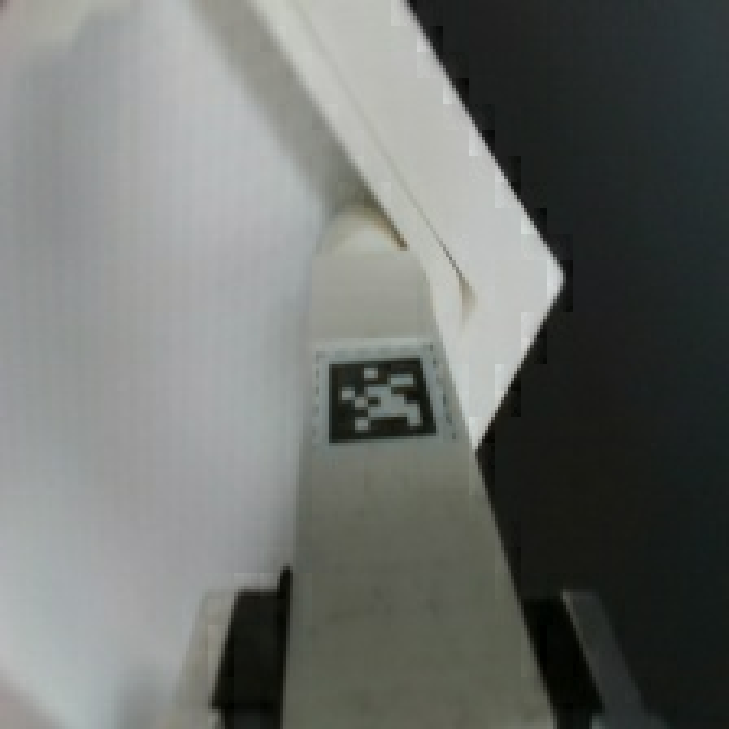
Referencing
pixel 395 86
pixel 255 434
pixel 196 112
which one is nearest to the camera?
pixel 395 86

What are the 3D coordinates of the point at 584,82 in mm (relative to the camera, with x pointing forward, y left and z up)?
(182, -76, 55)

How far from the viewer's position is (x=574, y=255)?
0.639 feet

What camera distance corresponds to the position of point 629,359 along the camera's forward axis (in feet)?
0.676

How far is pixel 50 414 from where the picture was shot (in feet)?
0.608

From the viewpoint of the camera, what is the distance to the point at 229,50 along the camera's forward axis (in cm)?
16.7

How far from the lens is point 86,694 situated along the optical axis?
0.209 m

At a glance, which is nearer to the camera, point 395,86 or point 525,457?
point 395,86

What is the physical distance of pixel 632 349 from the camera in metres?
0.205

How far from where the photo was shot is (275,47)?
0.168 meters

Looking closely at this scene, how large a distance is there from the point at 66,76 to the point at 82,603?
0.367 feet

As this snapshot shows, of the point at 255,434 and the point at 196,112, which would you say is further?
the point at 255,434

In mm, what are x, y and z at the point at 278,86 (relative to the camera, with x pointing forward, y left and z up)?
(170, 30, 51)

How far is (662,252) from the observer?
198mm

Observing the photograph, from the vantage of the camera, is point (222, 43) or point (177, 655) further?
point (177, 655)

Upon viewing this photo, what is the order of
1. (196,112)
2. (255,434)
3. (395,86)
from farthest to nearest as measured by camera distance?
(255,434) > (196,112) > (395,86)

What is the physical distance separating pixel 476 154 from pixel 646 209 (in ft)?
0.270

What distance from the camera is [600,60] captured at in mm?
181

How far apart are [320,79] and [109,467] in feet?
0.380

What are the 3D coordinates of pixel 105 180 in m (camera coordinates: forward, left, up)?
(0.171, 0.087, 0.033)

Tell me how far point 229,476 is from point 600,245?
14.9cm

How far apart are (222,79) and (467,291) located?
88 millimetres

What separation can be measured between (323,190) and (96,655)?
13.9cm
